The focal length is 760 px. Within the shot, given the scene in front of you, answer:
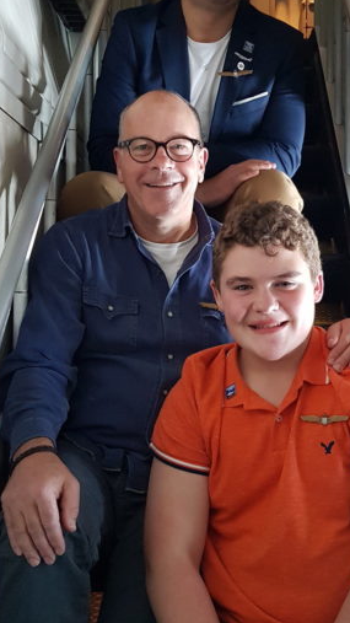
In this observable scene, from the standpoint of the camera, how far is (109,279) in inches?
58.1

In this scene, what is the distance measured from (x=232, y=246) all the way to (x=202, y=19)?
1.31 meters

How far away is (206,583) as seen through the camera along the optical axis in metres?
1.17

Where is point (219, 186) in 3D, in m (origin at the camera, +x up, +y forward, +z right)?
(0.32, 1.93, 0.11)

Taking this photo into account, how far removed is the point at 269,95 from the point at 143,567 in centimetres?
147

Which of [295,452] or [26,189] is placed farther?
[26,189]

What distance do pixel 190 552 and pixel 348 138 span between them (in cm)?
165

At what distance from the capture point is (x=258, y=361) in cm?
122

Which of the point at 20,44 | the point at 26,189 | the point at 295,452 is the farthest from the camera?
the point at 20,44

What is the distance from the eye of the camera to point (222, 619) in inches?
45.2

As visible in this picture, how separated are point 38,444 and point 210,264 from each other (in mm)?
512

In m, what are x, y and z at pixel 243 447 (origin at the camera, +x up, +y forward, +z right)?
(-0.21, 1.16, 0.10)

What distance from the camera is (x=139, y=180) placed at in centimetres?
149

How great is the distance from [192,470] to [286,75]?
4.80 ft

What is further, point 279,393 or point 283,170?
point 283,170

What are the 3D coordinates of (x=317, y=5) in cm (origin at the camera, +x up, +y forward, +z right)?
(133, 324, 62)

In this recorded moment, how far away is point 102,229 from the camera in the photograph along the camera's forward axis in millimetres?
1531

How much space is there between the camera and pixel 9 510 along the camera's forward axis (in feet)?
3.77

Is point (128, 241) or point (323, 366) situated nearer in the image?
point (323, 366)

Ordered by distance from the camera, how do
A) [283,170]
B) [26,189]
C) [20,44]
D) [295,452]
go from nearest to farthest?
1. [295,452]
2. [26,189]
3. [20,44]
4. [283,170]

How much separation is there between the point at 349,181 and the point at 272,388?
136 cm

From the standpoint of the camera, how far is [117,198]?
1.91 m

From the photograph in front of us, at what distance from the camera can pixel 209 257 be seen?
153 centimetres
